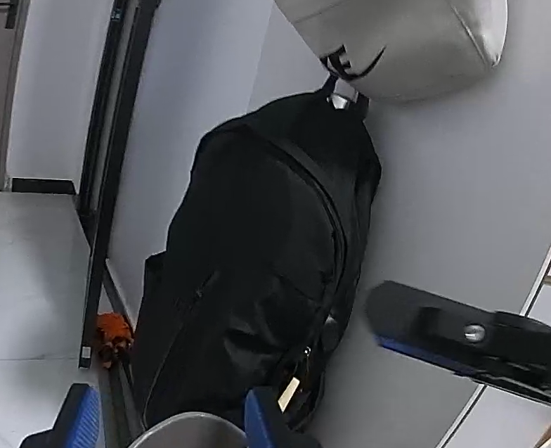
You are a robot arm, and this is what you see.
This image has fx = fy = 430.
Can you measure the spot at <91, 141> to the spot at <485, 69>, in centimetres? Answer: approx. 203.2 centimetres
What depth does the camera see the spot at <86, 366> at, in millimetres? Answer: approx. 946 millimetres
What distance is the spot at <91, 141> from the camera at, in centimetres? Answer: approx. 201.7 centimetres
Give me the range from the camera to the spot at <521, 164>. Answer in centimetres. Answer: approx. 32.1 centimetres
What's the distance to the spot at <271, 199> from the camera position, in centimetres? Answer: approx. 38.9 centimetres
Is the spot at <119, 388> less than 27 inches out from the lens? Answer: nope
